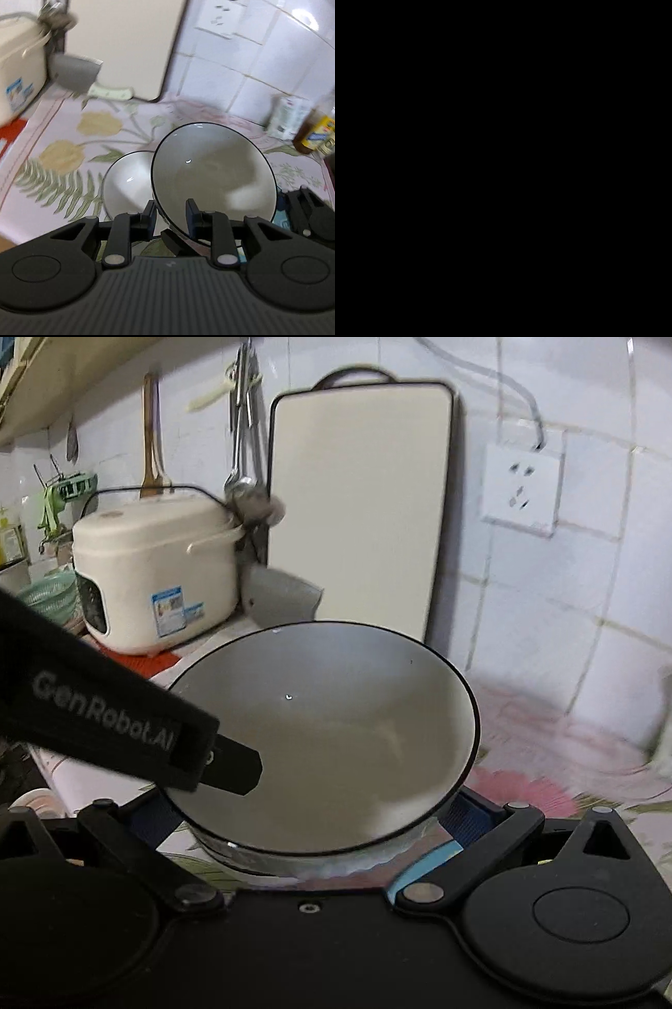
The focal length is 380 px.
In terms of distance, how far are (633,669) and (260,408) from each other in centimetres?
62.6

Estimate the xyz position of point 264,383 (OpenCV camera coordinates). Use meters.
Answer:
(-0.100, -0.450, 0.465)

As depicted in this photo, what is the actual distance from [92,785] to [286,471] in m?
0.468

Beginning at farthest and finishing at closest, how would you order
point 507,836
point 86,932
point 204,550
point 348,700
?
point 204,550 > point 348,700 > point 507,836 > point 86,932

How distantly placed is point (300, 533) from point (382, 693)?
413 mm

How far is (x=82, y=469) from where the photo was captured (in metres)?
0.920

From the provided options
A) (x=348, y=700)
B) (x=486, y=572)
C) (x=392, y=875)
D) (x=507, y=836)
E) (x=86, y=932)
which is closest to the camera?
(x=86, y=932)

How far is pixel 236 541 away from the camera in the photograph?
0.573m

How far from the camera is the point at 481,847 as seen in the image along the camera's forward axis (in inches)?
2.76

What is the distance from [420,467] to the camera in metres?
0.387

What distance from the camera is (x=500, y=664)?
467 millimetres

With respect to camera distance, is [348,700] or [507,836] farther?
[348,700]

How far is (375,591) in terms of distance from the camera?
477mm

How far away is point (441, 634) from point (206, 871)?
40.2cm

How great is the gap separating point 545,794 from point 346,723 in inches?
10.53

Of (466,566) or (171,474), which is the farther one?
(171,474)

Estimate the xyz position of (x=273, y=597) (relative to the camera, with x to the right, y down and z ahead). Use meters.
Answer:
(-0.093, -0.114, 0.565)

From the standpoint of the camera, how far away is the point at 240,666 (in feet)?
0.546

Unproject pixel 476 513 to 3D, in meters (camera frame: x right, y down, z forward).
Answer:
(0.165, -0.187, 0.404)

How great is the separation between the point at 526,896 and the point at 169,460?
0.869 m

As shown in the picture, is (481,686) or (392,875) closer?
(392,875)

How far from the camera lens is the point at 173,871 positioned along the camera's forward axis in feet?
0.191

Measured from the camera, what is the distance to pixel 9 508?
3.548 feet
